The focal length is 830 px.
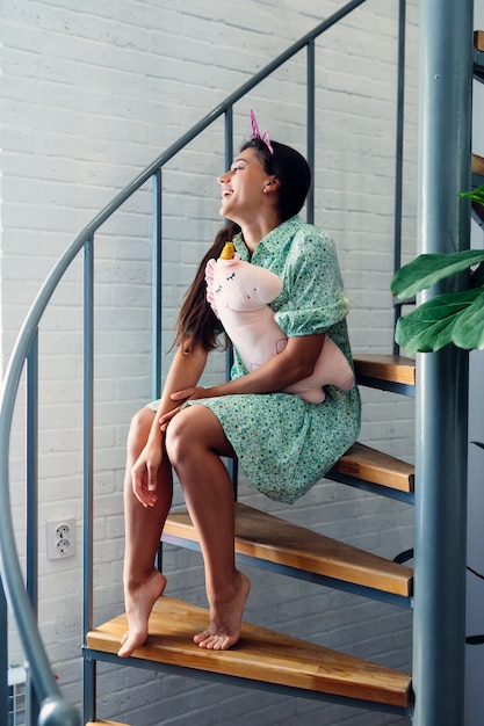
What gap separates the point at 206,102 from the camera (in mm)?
2781

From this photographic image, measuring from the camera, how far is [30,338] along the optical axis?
1.84m

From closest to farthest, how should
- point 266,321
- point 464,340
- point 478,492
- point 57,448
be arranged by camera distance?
1. point 464,340
2. point 266,321
3. point 57,448
4. point 478,492

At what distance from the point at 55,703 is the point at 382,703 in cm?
110

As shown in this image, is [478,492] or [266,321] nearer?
[266,321]

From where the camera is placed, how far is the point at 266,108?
293 cm

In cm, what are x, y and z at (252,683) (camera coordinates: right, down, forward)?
(2, 73, 191)

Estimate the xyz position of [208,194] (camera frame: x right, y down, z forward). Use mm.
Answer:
(-114, -571, 2816)

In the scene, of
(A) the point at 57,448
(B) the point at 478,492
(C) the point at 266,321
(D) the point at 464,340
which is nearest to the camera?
(D) the point at 464,340

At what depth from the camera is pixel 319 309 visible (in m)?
1.98

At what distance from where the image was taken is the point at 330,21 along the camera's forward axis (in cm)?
241

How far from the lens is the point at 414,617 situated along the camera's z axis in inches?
76.1

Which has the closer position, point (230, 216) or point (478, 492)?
point (230, 216)

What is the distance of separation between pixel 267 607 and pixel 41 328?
4.36 feet

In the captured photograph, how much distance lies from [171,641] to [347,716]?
5.15 feet

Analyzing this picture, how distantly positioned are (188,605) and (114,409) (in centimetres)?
72

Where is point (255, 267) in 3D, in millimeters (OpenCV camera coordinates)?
(34, -234, 2033)

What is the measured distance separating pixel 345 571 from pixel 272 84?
69.3 inches

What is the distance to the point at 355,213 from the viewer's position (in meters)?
3.19

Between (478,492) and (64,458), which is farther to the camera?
(478,492)

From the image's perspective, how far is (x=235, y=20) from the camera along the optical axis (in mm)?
2836

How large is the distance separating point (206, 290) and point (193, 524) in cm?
61

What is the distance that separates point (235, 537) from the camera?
6.94 feet
